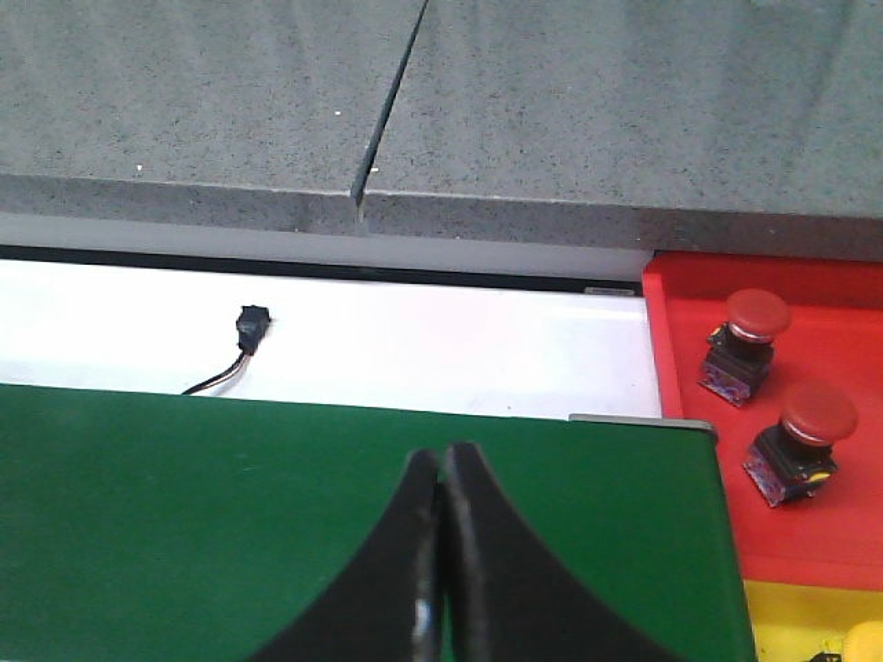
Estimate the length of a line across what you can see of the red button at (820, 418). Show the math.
Physical span ≈ 3.6 cm
Endpoints: (820, 382), (820, 446)
Apparent span = 446 - 382 = 64 px
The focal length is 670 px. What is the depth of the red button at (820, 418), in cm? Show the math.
Distance from the camera = focal length * physical span / apparent span = 670 * 3.6 / 64 = 37.7 cm
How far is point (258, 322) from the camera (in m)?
0.513
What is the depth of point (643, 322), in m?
0.518
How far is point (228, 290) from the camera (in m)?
0.556
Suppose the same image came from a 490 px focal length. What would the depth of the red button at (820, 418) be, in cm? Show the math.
Distance from the camera = focal length * physical span / apparent span = 490 * 3.6 / 64 = 27.6 cm
